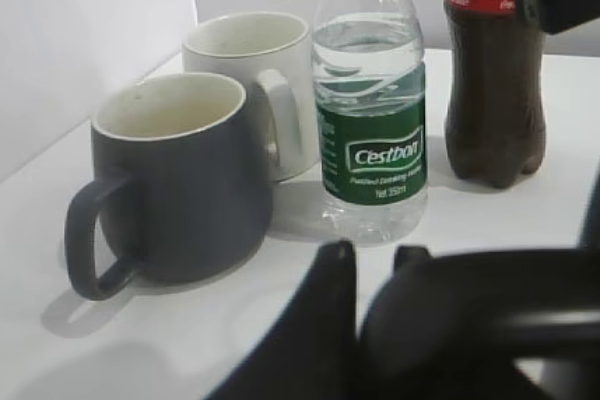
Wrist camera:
Q: is the dark grey mug at 182,182 left or right of the dark cola bottle in this picture?
A: Left
Q: Answer down or up: on screen, which way is the dark grey mug at 182,182 from the white mug at 246,70?
A: Down
Q: Is the dark grey mug at 182,182 narrow enough for the jaws at an opening of 20 cm?
A: Yes
Q: Hey, the place where the dark cola bottle at 495,84 is: how would the white mug at 246,70 have to move to get there, in the camera's left/right, up/down and forward/back? [centimeters] Roughly is fine.
A: Right by 14 cm, then down by 1 cm, then back by 1 cm
